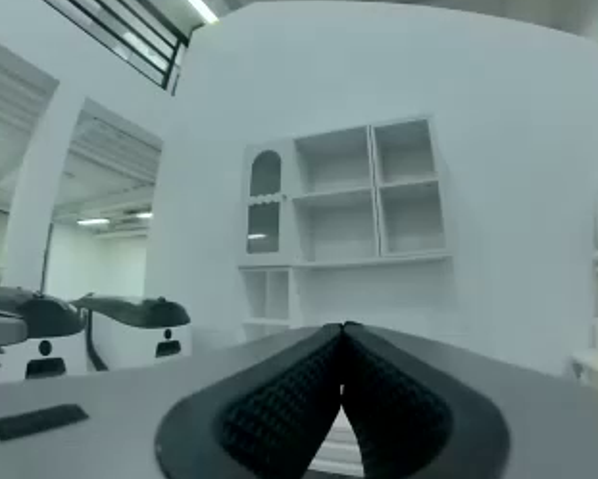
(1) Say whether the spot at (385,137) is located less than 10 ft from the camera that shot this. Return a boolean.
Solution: true
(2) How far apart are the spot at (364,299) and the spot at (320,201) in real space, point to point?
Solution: 1.7 ft
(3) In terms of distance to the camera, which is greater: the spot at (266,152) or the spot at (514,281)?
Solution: the spot at (266,152)
